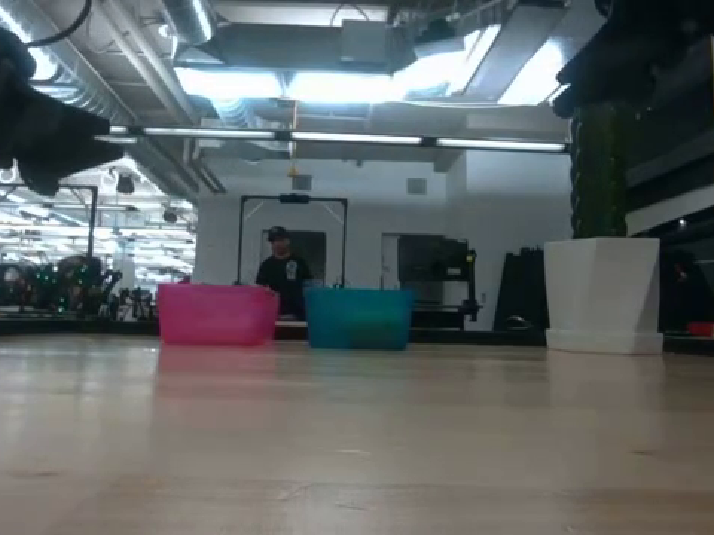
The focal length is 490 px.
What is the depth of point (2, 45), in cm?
39.1
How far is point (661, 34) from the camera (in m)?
0.372
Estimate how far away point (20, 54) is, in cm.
41.5
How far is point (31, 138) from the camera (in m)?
0.369
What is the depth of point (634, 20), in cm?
39.2
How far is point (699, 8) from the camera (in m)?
0.354
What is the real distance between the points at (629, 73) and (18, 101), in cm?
52.7
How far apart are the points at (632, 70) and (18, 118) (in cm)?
53.3
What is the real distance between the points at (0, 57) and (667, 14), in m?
0.528
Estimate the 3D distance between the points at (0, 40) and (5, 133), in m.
0.096
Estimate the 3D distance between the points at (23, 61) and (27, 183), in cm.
10.6
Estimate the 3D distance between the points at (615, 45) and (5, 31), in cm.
50.0
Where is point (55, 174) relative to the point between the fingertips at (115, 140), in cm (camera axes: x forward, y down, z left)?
1.7, 2.6, 6.0
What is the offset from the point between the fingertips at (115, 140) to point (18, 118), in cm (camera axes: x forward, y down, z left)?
-4.4, -0.5, 5.4
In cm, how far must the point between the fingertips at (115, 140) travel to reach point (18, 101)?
7.2
